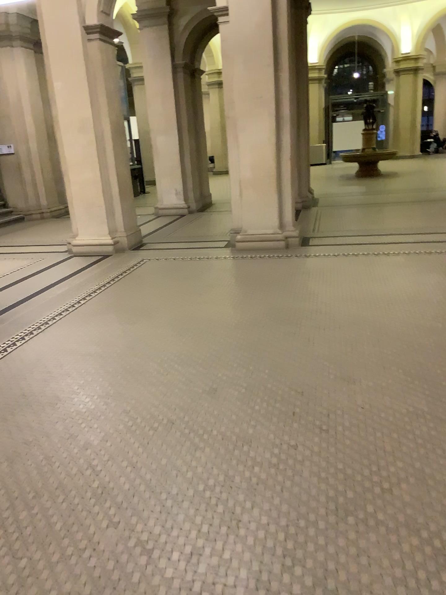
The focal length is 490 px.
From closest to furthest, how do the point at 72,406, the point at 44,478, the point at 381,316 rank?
the point at 44,478 → the point at 72,406 → the point at 381,316

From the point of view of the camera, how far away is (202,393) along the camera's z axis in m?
3.12

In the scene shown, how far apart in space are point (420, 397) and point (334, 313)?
151 cm

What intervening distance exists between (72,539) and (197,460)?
0.68m

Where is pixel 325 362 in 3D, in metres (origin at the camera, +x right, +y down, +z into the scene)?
(0.72, 0.50, 3.42)

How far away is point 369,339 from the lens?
3.73m

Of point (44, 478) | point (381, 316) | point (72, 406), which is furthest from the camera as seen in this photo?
point (381, 316)

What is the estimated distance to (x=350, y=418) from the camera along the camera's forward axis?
8.94 feet

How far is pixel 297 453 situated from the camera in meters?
2.47

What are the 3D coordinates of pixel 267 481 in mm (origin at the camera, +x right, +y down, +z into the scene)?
(209, 880, 2281)

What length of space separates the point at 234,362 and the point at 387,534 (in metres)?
1.75

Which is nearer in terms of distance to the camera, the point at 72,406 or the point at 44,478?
the point at 44,478

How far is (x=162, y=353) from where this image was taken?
12.3 ft

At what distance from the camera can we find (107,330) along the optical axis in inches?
170

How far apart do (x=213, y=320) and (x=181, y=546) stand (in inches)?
99.0

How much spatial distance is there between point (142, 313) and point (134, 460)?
2.28 meters

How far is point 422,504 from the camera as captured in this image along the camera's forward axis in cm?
207

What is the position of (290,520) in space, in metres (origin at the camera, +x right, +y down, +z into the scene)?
(0.28, 0.95, 2.04)

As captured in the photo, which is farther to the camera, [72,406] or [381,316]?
[381,316]

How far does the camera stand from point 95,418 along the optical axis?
291 centimetres

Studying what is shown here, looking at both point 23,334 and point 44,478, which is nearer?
point 44,478

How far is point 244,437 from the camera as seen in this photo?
263 cm

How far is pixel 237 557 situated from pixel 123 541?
47cm
